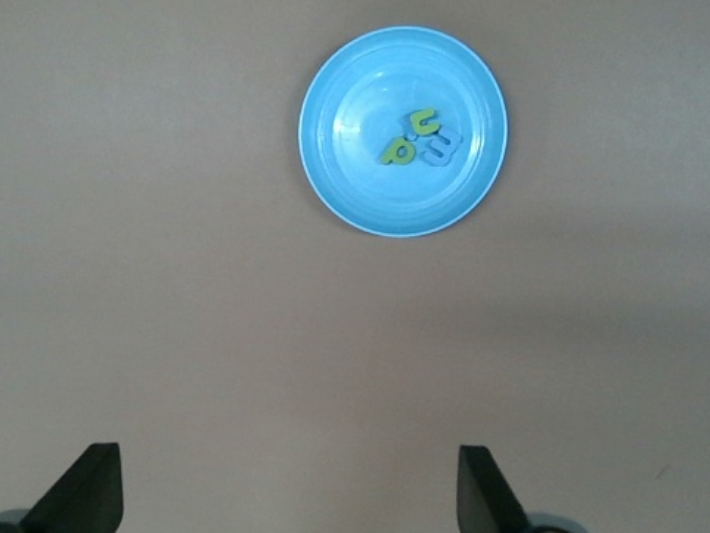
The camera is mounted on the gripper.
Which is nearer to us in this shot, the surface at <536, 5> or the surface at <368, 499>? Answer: the surface at <536, 5>
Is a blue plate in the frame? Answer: yes
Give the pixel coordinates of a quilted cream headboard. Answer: not visible
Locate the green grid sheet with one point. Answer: not in this picture
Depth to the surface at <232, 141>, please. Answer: 58.3 cm
